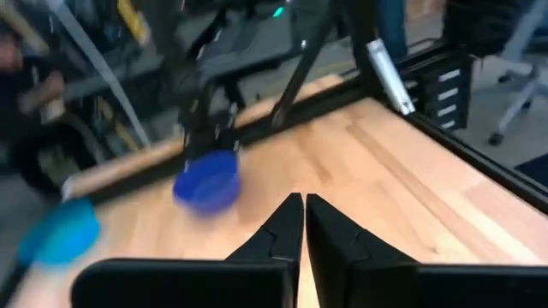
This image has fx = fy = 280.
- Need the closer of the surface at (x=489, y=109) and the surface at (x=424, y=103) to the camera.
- the surface at (x=424, y=103)
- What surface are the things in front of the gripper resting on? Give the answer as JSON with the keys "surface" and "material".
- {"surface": "tabletop", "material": "light wood"}
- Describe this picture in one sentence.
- A blurry view past a black gripper shows a light wooden tabletop with a dark blue bowl-like object and a lighter turquoise round object on it, with a dark frame along the table's edges and a cluttered room behind.
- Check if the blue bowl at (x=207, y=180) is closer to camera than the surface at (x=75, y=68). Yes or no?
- yes
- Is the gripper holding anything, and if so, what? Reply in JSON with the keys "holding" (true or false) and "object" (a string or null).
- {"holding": false, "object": null}
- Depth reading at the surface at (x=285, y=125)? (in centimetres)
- 59.3 cm
